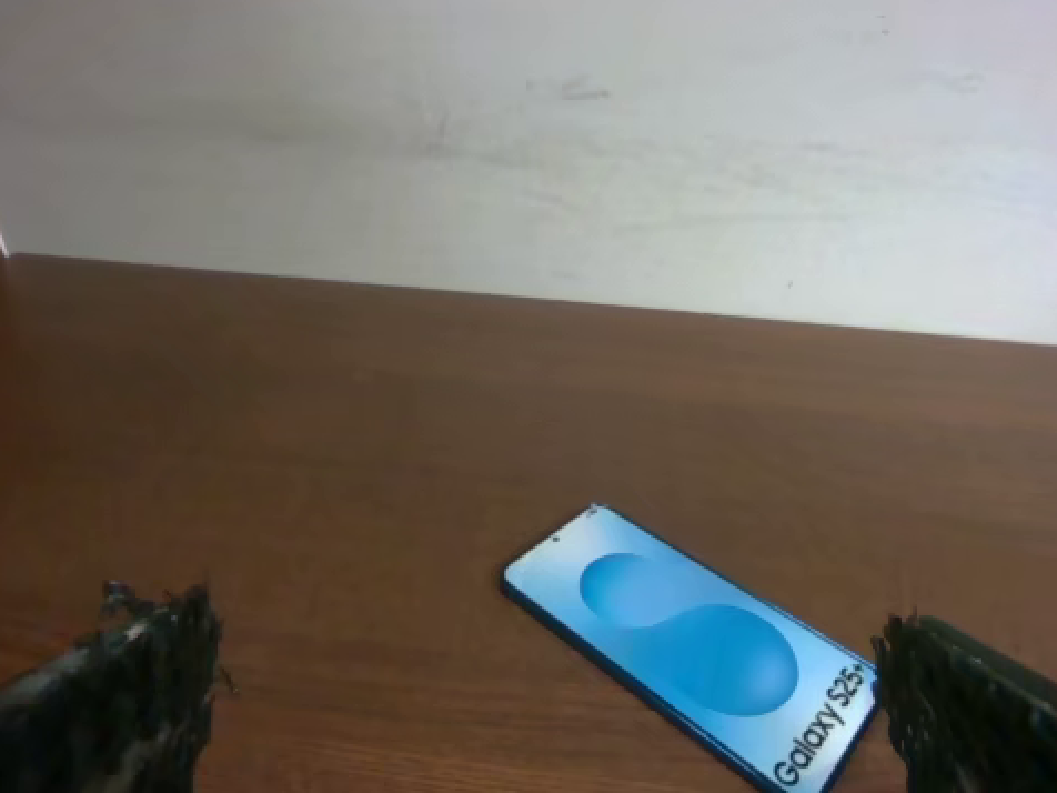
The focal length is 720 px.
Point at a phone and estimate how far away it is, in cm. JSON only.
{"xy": [722, 660], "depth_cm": 29.9}
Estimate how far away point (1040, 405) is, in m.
0.52
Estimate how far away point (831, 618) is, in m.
0.33
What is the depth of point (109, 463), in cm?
40.4
